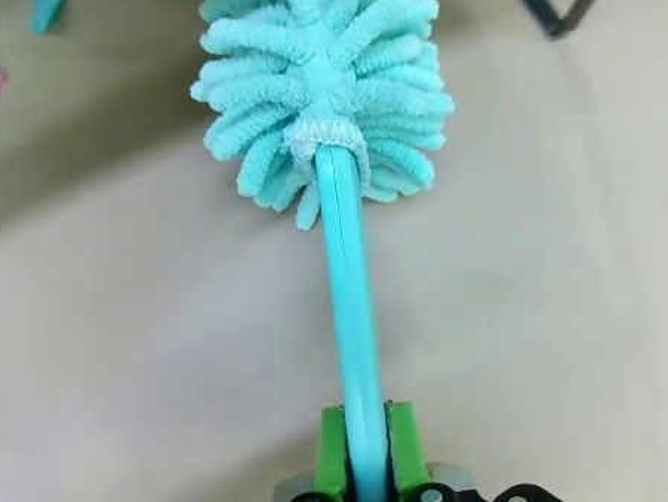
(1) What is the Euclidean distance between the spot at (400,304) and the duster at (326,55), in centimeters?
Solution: Straight-line distance, the spot at (400,304) to the duster at (326,55): 9.8 centimeters.
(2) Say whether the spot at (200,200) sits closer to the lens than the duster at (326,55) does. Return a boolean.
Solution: false
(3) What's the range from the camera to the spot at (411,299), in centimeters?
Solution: From the lens, the spot at (411,299) is about 19.6 centimeters away.
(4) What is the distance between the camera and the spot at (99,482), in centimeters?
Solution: The distance from the camera to the spot at (99,482) is 18.6 centimeters.
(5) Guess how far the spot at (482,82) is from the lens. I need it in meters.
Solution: The spot at (482,82) has a depth from the camera of 0.210 meters.
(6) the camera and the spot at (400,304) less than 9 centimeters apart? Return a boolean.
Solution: false
